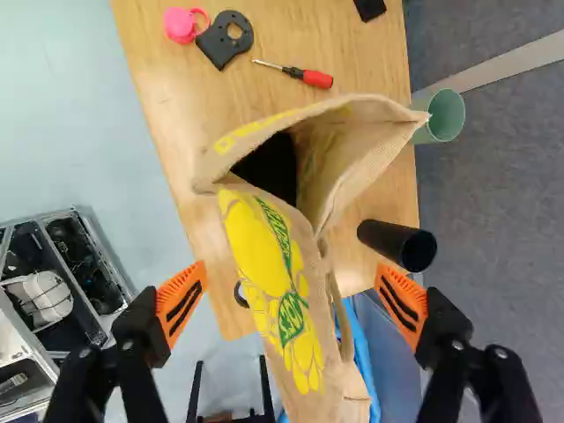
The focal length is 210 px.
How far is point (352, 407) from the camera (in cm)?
29.6
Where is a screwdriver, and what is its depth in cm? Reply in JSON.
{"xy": [314, 78], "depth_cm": 44.7}
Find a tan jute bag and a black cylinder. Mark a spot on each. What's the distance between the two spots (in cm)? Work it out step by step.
Tan jute bag: pixel (347, 137), depth ~ 24.4 cm
Black cylinder: pixel (411, 248), depth ~ 46.5 cm
Difference in the image plane ~ 25.9 cm
Depth difference = 46.5 - 24.4 = 22.1 cm
Straight-line distance = sqrt(difference in the image plane**2 + depth difference**2) = sqrt(25.9**2 + 22.1**2) = 34.0 cm
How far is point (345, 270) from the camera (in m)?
0.580
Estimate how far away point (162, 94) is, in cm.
39.7
